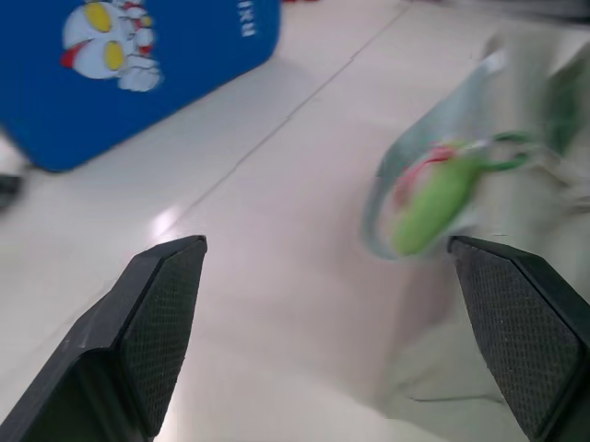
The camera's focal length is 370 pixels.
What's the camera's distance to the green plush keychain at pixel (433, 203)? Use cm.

roughly 15.5 centimeters

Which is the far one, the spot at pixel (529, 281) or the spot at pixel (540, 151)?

the spot at pixel (540, 151)

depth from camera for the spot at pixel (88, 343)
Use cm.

roughly 5.7 centimeters

